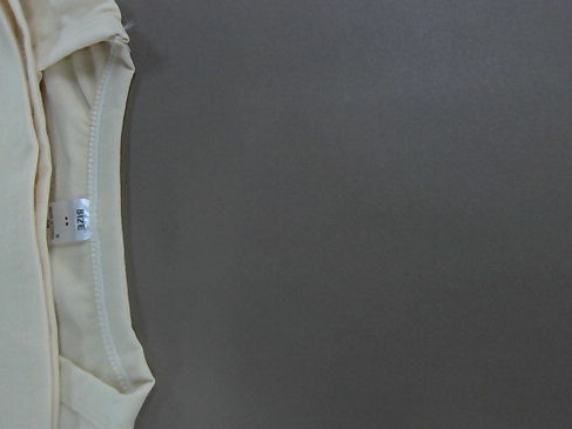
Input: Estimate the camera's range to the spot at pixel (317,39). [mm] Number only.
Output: 261
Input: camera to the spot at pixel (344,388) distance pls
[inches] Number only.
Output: 9.4
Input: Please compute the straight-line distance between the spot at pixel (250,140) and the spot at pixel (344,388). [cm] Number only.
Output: 12.1
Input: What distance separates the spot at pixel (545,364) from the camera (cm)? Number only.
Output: 22.9
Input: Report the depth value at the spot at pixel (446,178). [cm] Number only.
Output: 24.5
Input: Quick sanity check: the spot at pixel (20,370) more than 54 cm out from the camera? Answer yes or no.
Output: no
